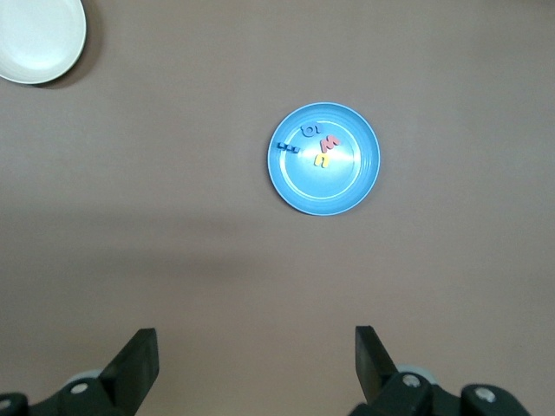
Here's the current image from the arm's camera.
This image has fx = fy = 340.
Operator: distance camera the spot at pixel (466, 352)
Measure in metres. Tell me briefly.
Robot: 0.651 m from the camera.
Operator: quick q: the spot at pixel (197, 277) under 0.9 m from the cam?
Robot: yes
Operator: Would you say the spot at pixel (186, 108) lies more than 0.4 m from where the camera is?
Robot: yes
